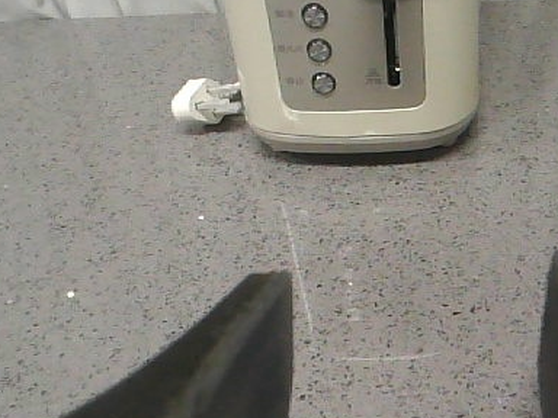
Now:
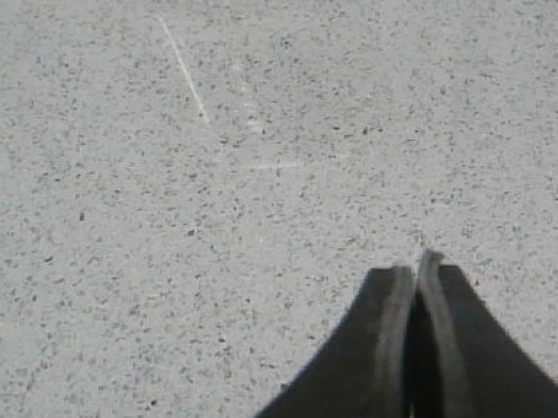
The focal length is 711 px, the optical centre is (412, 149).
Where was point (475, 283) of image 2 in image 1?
out of view
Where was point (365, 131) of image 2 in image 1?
[473, 309]
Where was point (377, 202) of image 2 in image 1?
[485, 380]
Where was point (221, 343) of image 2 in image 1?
out of view
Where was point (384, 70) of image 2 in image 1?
[491, 255]
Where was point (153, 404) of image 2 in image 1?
out of view
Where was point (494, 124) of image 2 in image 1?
out of view
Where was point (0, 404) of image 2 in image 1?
out of view
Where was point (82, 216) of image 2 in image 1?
hidden
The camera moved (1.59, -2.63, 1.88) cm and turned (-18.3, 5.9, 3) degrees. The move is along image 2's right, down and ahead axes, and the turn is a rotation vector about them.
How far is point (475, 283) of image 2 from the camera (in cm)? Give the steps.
Match in image 1: out of view, so can't triangulate
Depth by eye ≈ 28.3 cm
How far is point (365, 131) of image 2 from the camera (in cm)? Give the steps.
Match in image 1: (473, 309)
Lens distortion: small
Corrected for the turn = (473, 309) rotated by (18.3, -5.9, -3) degrees = (401, 77)
Parallax in y = 77 - 131 = -54 px
Pixels from centre = 77 - 149 = -72 px
Depth = (focal length · move down - pixels from centre · move ahead) / parallax = (711 · (-2.63) - (-72) · 1.88) / (-54) = (-1869.93 - (-135.36)) / (-54) = -1734.57 / (-54) = 32.1 cm
